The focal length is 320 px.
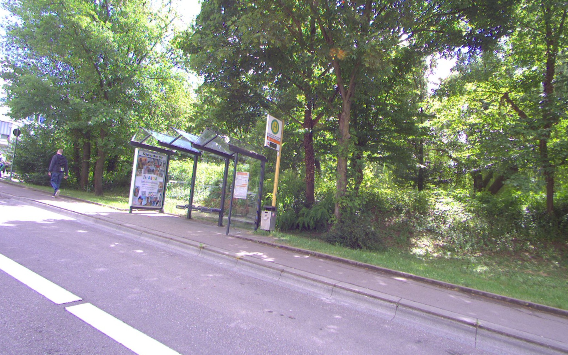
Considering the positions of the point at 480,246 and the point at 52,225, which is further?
the point at 480,246

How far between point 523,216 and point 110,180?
23140 mm

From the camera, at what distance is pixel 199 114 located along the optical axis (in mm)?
38673

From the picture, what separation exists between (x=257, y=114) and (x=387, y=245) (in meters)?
7.14

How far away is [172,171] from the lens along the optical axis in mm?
20306

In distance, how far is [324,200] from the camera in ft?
45.1

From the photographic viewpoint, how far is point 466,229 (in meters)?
11.3

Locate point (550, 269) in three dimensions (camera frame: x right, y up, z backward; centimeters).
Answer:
(729, -242, -856)

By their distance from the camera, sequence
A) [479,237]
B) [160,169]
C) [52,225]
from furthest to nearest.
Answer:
[160,169], [479,237], [52,225]

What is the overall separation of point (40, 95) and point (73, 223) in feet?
25.6

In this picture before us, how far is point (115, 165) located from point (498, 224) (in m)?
23.8

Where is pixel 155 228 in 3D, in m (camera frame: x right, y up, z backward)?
(-3.37, -1.29, -8.37)

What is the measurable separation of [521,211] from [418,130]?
207 inches

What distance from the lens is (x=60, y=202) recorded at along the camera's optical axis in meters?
11.7

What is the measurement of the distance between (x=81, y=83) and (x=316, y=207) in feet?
37.4

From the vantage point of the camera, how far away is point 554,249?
960cm

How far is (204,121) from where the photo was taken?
3220cm

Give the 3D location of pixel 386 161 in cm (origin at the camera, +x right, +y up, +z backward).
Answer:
(368, 55, -1143)

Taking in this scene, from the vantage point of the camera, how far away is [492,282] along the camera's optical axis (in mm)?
6540

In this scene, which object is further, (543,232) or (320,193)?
(320,193)

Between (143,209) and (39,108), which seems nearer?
(143,209)

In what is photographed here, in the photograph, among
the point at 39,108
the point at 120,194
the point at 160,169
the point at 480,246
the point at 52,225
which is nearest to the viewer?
the point at 52,225

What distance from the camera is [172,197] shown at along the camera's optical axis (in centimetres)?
1782
